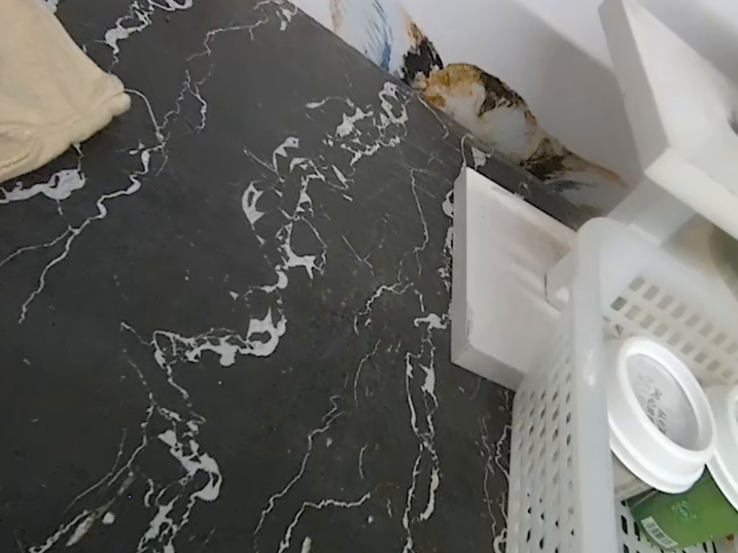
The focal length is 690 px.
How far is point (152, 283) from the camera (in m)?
0.30
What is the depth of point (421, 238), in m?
0.43
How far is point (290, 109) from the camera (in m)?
0.42
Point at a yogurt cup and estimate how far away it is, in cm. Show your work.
Position in the image: (663, 429)
Opposite edges: (653, 340), (667, 492)
Size in pixels = √((667 − 653)² + (492 − 340)²) = 153 px
Actual size ≈ 7.3 cm
Distance from the camera = focal length × actual size / size in pixels = 690 × 7.3 / 153 = 32.9 cm
